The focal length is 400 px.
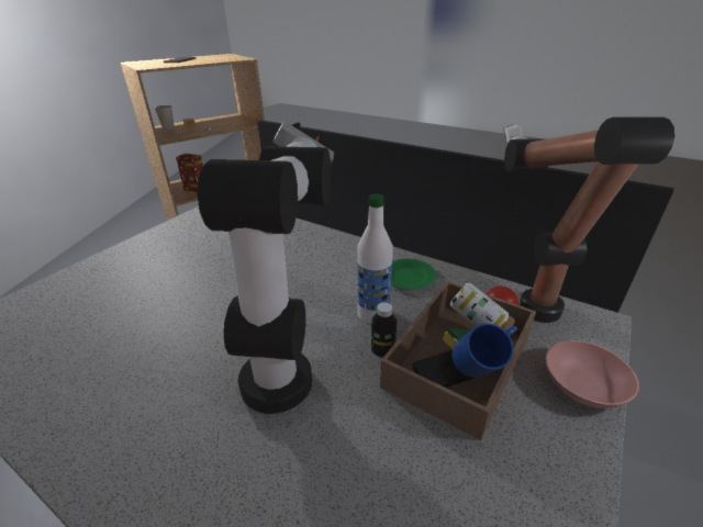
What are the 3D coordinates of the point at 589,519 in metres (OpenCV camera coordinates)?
(0.342, 0.369, 0.580)

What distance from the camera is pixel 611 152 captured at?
63.1cm

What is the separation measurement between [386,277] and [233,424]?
41.2 cm

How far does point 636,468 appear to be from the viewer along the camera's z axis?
56.01 inches

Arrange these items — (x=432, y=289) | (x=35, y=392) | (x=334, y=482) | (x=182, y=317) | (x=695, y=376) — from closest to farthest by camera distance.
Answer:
(x=334, y=482)
(x=35, y=392)
(x=182, y=317)
(x=432, y=289)
(x=695, y=376)

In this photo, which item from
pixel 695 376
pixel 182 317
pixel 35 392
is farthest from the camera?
pixel 695 376

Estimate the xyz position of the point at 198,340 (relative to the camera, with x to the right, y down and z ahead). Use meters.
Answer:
(-0.339, 0.171, 0.894)

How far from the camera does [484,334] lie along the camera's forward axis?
2.374 feet

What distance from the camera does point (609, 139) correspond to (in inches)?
25.06

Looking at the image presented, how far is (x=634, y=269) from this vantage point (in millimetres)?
1137

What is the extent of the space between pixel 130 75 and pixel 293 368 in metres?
1.619

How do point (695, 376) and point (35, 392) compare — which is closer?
point (35, 392)

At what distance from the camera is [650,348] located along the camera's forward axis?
190.3cm

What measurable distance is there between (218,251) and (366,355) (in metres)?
0.604

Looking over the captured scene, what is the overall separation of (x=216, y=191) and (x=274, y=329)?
238mm

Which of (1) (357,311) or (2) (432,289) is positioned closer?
(1) (357,311)

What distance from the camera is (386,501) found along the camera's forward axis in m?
0.604

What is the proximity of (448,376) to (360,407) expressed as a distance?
0.606 ft

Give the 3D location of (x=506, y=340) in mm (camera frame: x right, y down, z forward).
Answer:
(260, 130, 676)

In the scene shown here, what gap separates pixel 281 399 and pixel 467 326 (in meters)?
0.447

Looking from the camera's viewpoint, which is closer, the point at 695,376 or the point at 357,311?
the point at 357,311

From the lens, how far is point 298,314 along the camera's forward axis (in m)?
0.687

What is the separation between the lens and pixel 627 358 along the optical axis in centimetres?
83.6
